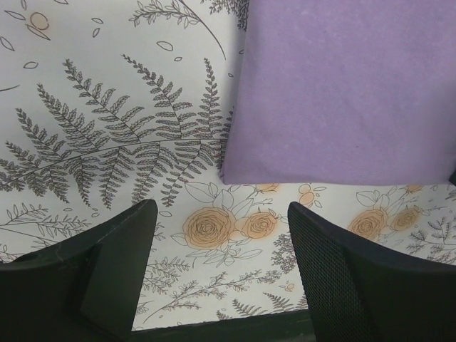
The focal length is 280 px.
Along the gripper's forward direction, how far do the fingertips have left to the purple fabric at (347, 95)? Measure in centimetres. 6.8 cm
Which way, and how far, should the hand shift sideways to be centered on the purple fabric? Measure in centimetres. Right by 8.0 cm
